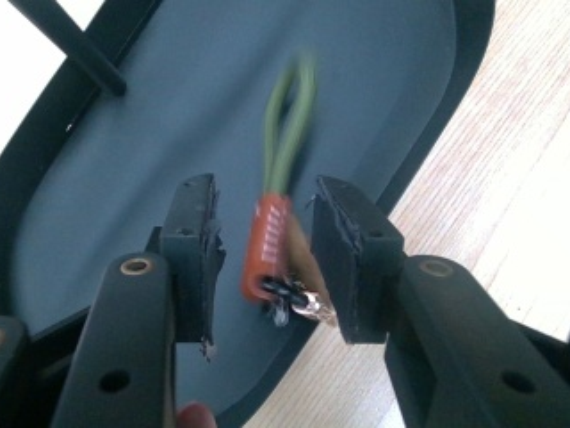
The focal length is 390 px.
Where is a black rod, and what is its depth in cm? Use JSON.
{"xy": [72, 45], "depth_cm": 15.1}
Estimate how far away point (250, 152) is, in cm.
19.1
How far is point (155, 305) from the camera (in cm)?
6.4
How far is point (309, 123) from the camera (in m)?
0.189
